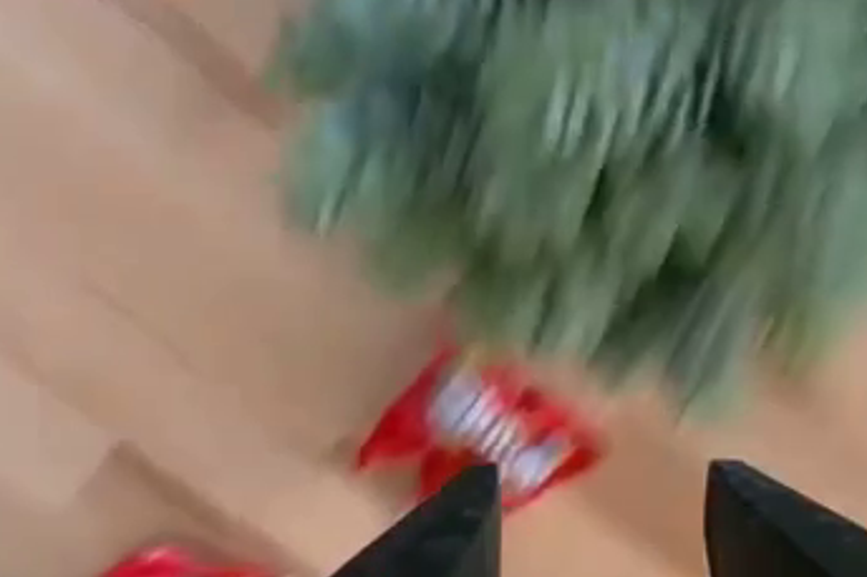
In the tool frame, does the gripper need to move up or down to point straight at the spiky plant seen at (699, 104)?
up
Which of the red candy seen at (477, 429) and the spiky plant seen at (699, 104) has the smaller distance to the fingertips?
spiky plant
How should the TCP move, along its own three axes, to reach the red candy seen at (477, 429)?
left 0.029 m / down 0.053 m / forward 0.130 m
